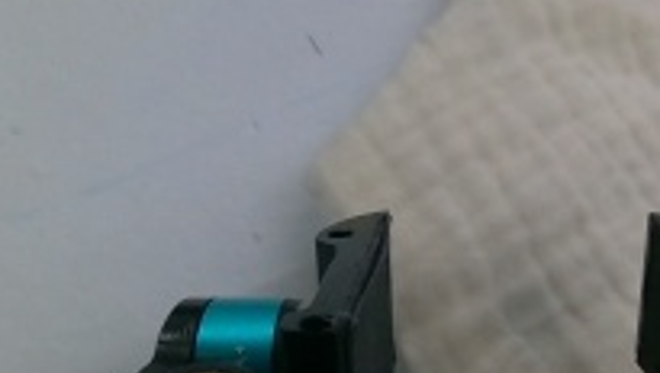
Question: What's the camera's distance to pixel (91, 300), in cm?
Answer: That's 12.5 centimetres.

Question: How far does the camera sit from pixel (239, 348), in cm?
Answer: Roughly 7.9 centimetres from the viewpoint.

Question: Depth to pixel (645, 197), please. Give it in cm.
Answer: I'd estimate 13.2 centimetres.

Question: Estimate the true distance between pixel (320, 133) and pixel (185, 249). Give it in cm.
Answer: My estimate is 3.4 centimetres.

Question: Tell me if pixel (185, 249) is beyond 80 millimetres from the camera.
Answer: yes

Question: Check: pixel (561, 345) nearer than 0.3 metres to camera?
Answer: yes

